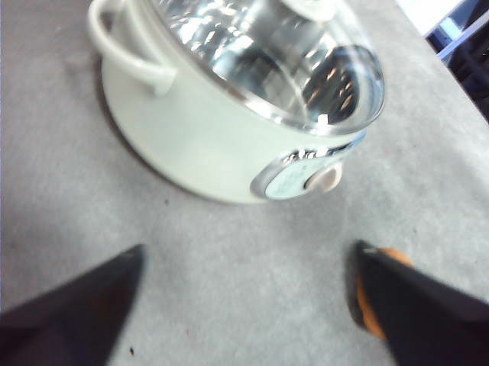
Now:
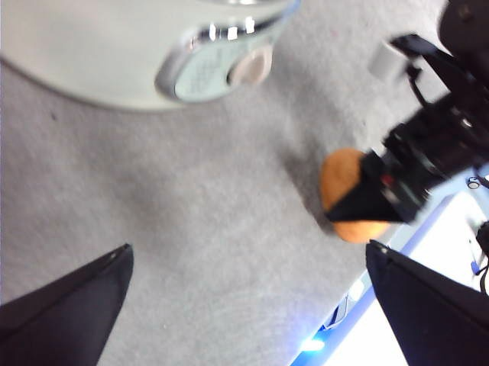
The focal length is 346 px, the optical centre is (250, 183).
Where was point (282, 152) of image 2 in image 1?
[340, 248]
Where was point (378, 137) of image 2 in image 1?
[428, 246]
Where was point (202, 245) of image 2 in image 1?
[267, 326]
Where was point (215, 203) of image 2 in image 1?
[281, 288]
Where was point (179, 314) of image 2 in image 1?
out of view
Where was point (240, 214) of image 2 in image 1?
[301, 302]
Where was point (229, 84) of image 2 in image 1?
[305, 189]
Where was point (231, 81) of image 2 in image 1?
[307, 187]
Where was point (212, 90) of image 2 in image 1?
[292, 192]
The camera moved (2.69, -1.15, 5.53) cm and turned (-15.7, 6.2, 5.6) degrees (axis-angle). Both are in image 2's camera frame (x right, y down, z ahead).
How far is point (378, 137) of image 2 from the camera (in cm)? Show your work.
Same point in image 1: (428, 246)
Lens distortion: small
Without the rotation = (428, 246) rotated by (15.7, -6.2, -5.6) degrees = (383, 135)
Disparity in x = 383 - 378 = 5 px, too small to triangulate
Estimated depth: about 45.1 cm
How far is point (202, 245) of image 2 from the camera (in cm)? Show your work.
Same point in image 1: (267, 326)
Lens distortion: small
Without the rotation = (267, 326) rotated by (15.7, -6.2, -5.6) degrees = (238, 224)
Disparity in x = 238 - 202 = 36 px
Pixels from centre = 238 - 250 = -12 px
Depth = (focal length * move right - pixels from centre * move ahead) / disparity = (346 * 2.69 - (-12) * 5.53) / 36 = (930.74 - (-66.36)) / 36 = 997.1 / 36 = 27.7 cm
